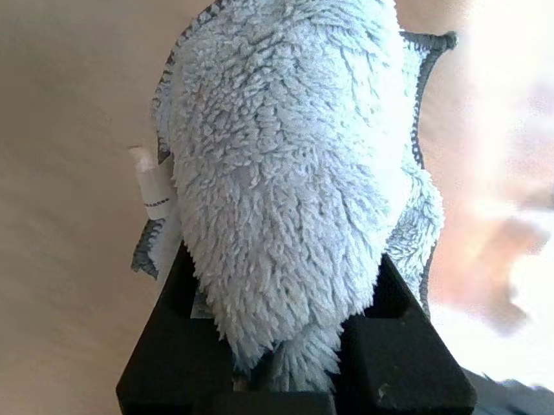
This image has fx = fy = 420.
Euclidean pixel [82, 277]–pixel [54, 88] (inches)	5.1
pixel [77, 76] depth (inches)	9.3
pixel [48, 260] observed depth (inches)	10.3
